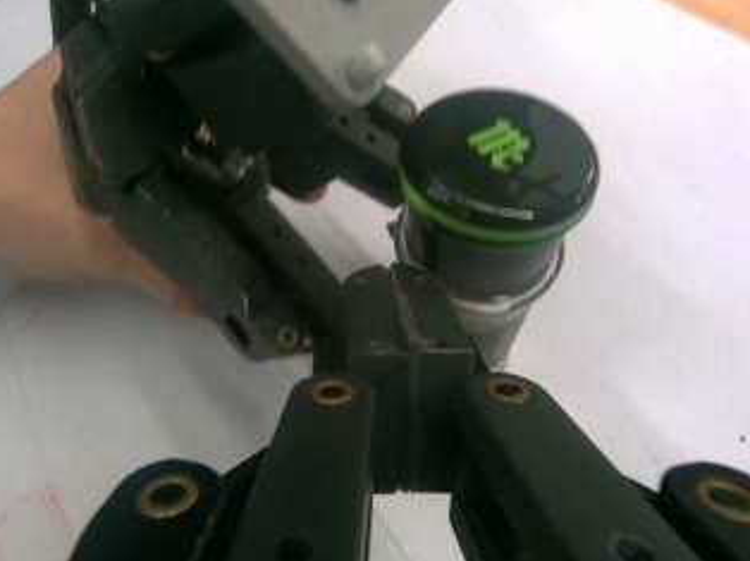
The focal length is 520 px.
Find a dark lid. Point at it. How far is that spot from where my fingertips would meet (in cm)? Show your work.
Where the fingertips would meet: pixel (381, 309), depth: about 11.2 cm
Dark lid: pixel (498, 158), depth: about 10.5 cm
Ahead = object depth - fingertip depth = 10.5 - 11.2 = -0.7 cm
Right of the fingertips: about 2.3 cm
Down from the fingertips: about -3.1 cm
Straight-line distance = sqrt(ahead^2 + right^2 + down^2) = sqrt((-0.7)^2 + 2.3^2 + (-3.1)^2) = 3.9 cm
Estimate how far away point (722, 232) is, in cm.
21.5
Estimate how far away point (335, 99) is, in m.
0.08
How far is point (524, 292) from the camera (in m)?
0.12
